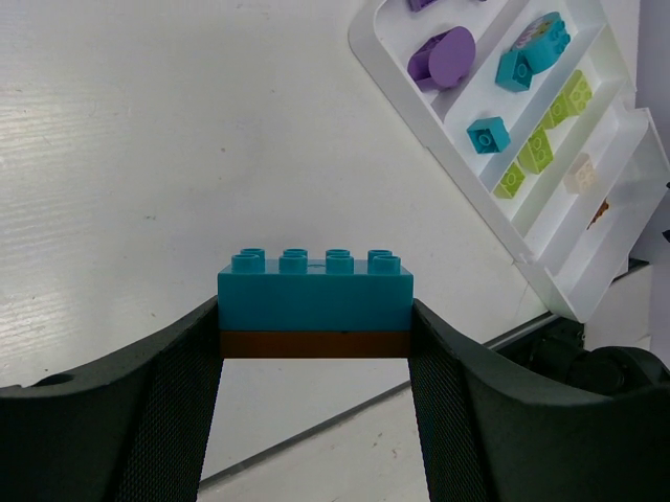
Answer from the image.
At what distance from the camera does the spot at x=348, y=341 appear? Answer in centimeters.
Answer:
13.7 cm
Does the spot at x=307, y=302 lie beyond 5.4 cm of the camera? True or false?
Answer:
true
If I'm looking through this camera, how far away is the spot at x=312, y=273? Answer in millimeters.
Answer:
134 mm
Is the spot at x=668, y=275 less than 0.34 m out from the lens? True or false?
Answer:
false
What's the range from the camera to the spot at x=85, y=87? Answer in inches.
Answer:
10.9 in
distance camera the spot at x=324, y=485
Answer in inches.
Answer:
16.8 in
